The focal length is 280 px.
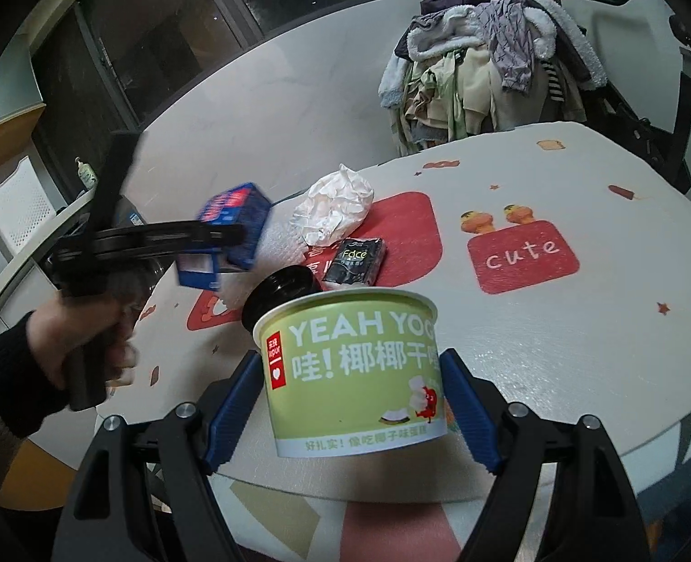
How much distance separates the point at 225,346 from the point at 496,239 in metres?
0.313

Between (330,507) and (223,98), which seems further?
(223,98)

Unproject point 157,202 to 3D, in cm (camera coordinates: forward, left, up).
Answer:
(112.3, 93.9, 38.9)

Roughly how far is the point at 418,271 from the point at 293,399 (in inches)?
7.65

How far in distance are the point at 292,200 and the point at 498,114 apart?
0.538 metres

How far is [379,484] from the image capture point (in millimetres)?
137

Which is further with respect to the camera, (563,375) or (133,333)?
(133,333)

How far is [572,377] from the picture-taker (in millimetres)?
123

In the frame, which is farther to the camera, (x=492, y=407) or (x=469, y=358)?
(x=469, y=358)

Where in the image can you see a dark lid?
[283,291]

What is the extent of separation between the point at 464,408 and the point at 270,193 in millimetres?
1262

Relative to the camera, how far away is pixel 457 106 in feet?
1.879

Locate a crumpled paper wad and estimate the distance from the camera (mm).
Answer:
[333,205], 353 mm

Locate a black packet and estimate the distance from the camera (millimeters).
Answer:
(357, 262), 276 millimeters

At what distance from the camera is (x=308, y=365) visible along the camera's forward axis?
8.7cm

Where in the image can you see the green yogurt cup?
(352, 369)

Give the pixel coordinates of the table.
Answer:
(556, 354)

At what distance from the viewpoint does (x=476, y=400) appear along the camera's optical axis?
7.6cm

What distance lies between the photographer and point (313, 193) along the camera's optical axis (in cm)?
38.6

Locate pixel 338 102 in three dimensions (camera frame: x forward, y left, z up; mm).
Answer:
(984, 33, 733)

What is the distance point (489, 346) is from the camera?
0.169 m

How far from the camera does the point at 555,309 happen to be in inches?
6.31
